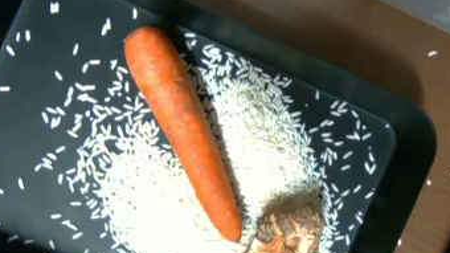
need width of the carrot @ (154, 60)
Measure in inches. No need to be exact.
About 1 inch across.

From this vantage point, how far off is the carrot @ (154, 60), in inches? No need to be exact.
That's 9 inches.

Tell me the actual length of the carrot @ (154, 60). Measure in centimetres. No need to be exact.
13 centimetres.

